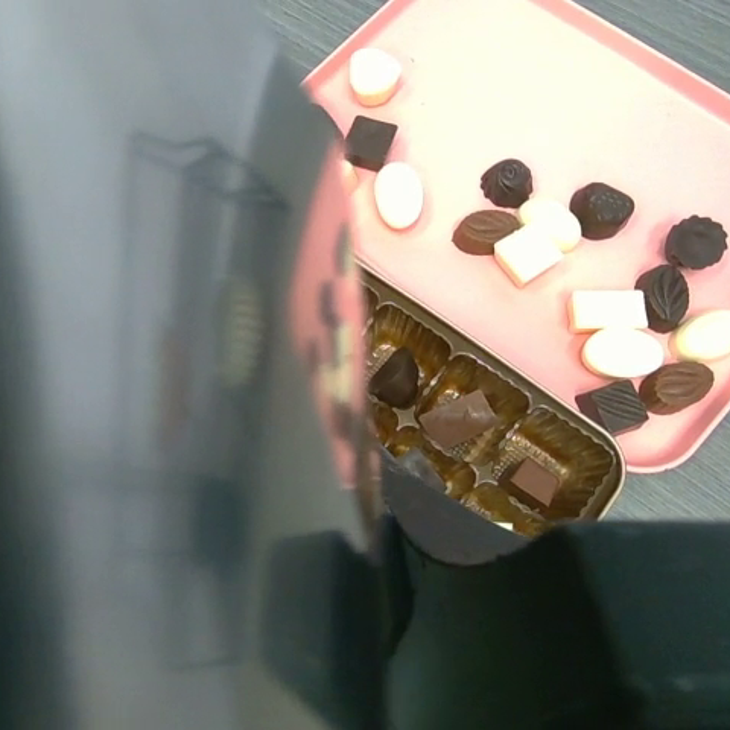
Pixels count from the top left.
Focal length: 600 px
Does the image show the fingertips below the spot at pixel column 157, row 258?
Yes.
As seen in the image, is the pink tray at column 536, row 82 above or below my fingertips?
Above.
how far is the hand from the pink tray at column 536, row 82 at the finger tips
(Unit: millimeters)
336 mm.
